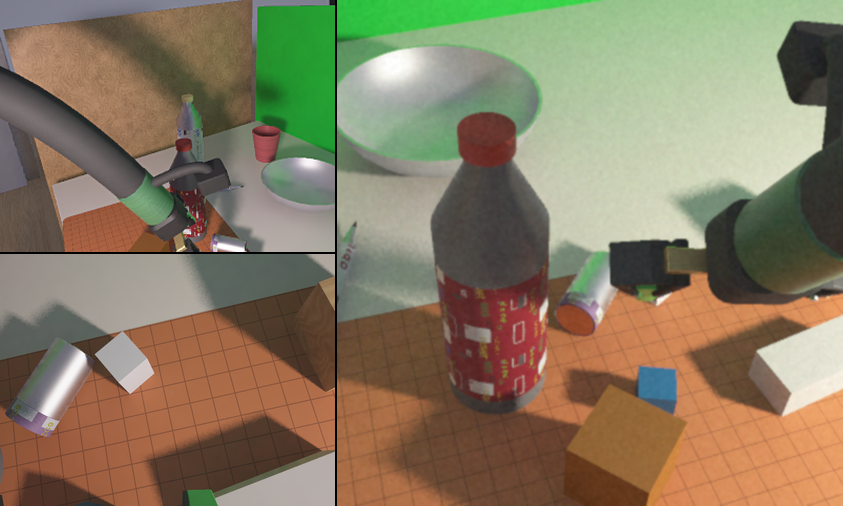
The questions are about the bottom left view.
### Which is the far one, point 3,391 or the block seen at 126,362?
point 3,391

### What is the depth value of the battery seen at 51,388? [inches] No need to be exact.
8

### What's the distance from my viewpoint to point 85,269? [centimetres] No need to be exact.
26

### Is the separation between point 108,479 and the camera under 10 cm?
no

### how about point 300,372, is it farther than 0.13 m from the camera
yes

